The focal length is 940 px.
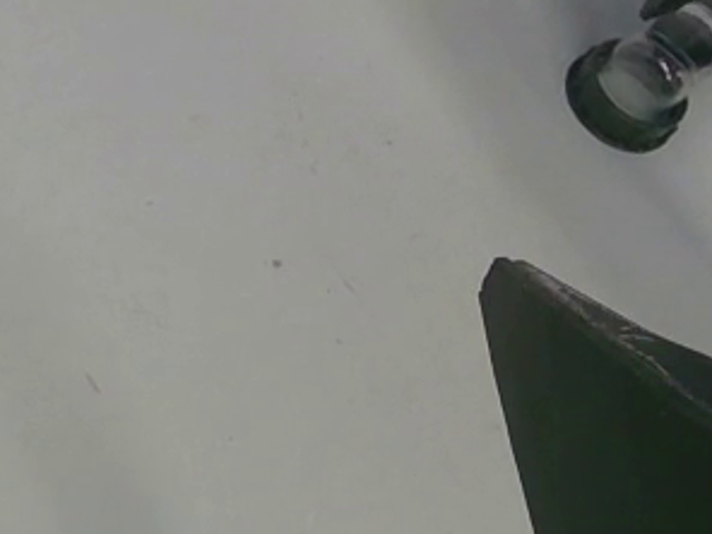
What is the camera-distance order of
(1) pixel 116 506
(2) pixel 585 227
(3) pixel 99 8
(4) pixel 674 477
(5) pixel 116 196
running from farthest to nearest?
(2) pixel 585 227, (3) pixel 99 8, (5) pixel 116 196, (1) pixel 116 506, (4) pixel 674 477

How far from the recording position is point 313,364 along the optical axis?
0.435 metres

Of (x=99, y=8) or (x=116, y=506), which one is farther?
(x=99, y=8)

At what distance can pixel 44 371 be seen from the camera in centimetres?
39.0

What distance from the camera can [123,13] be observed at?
47.5cm

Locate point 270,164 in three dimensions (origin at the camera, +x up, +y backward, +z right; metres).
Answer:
(0.051, -0.468, -0.043)

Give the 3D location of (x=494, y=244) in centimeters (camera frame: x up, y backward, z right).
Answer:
(1.3, -49.5, 7.0)

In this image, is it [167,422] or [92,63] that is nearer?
[167,422]

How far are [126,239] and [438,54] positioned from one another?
8.52 inches

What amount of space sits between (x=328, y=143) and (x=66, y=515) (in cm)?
22.2

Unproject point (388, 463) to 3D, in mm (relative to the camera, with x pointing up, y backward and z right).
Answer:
(-85, -429, 13)

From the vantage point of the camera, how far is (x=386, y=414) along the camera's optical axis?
43.7cm

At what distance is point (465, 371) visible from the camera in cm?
46.0

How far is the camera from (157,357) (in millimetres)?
410

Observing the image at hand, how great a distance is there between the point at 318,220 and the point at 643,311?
17.5cm

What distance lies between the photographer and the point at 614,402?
10.7 centimetres

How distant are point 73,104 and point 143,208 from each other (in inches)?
2.54

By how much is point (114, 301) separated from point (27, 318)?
3.9 centimetres

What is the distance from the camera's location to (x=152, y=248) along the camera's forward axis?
1.407 ft

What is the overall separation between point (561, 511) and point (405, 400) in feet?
1.048

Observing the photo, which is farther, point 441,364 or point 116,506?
point 441,364

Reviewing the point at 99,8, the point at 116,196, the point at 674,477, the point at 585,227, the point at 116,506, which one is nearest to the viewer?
the point at 674,477

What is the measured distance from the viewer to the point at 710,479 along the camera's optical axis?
0.291 ft
